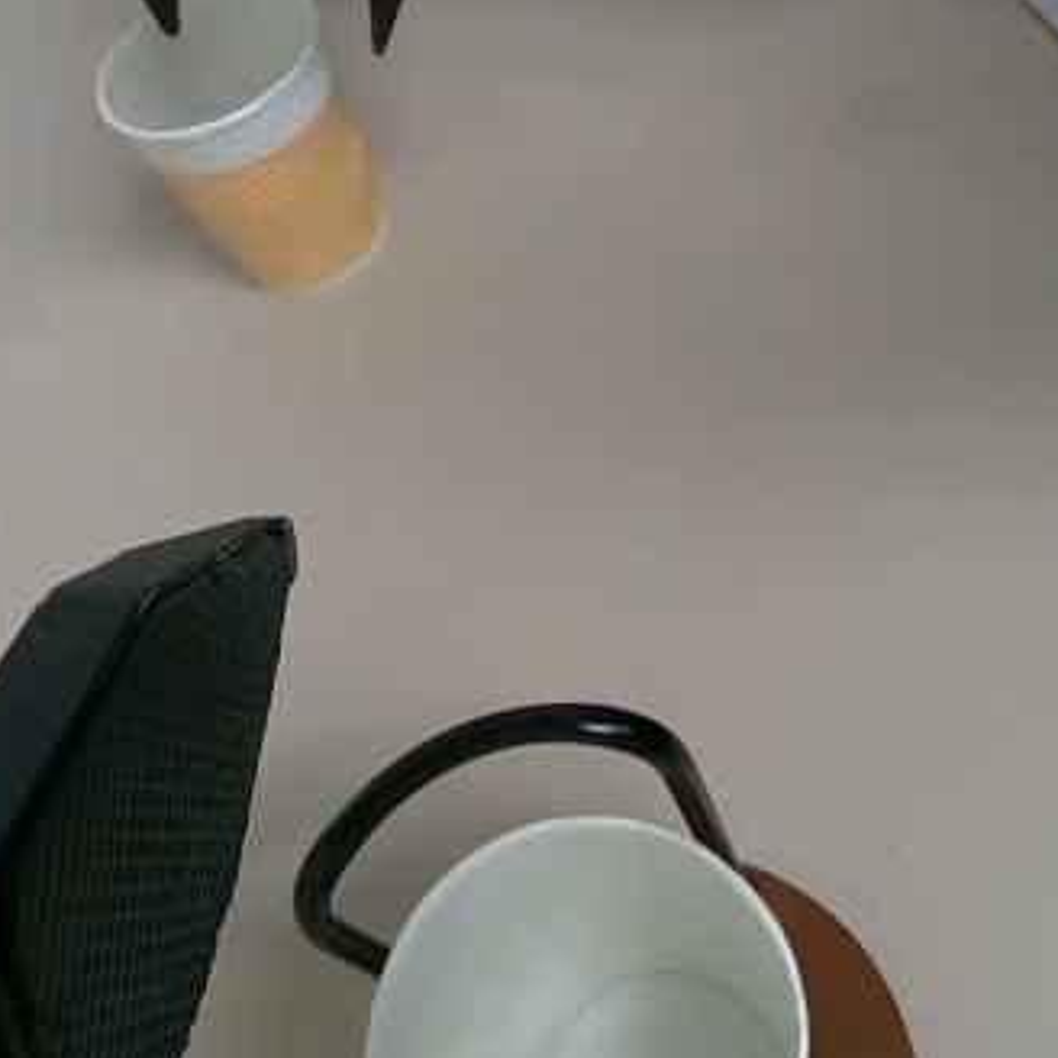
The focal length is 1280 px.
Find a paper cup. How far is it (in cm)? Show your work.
Position in the image: (288, 175)
Opposite edges: (159, 170), (345, 105)
Size in pixels = sqrt((345 - 159)**2 + (170 - 105)**2) = 197 px
Actual size ~ 6.0 cm
Depth = focal length * actual size / size in pixels = 1280 * 6.0 / 197 = 39.0 cm
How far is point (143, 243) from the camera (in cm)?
46.8
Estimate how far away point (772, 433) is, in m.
0.361
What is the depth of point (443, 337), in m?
0.410
